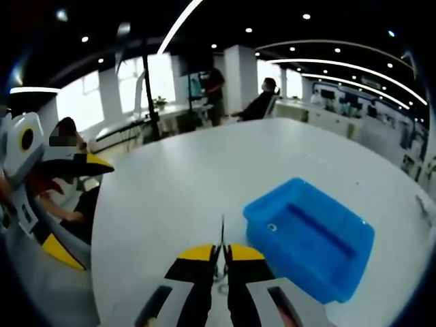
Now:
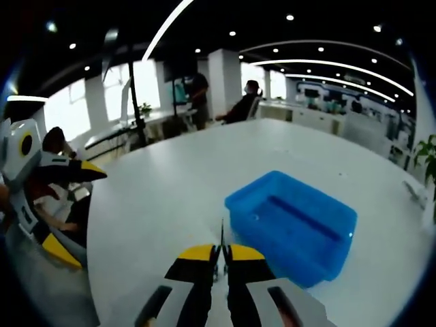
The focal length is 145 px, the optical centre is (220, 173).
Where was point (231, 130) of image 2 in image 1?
[247, 128]
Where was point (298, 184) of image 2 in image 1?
[319, 194]
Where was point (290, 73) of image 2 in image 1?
[306, 72]
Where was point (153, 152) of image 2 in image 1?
[166, 148]
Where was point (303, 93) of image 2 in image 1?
[319, 94]
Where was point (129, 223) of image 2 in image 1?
[136, 223]
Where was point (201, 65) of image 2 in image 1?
[218, 61]
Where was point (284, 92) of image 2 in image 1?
[300, 92]
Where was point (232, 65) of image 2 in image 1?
[248, 61]
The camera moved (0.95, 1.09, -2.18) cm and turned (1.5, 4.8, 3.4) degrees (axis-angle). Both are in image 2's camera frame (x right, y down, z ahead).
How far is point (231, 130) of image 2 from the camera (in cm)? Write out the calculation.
Match in image 1: (247, 128)
Lens distortion: small
Without the rotation = (247, 128) rotated by (-1.5, -4.8, -3.4) degrees = (232, 131)
Shift in x = 232 − 231 = 1 px, too small to triangulate
Depth by eye ≈ 73.1 cm
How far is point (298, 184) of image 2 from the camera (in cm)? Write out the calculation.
Match in image 1: (319, 194)
Lens distortion: too large to triangulate
Depth by eye ≈ 21.4 cm
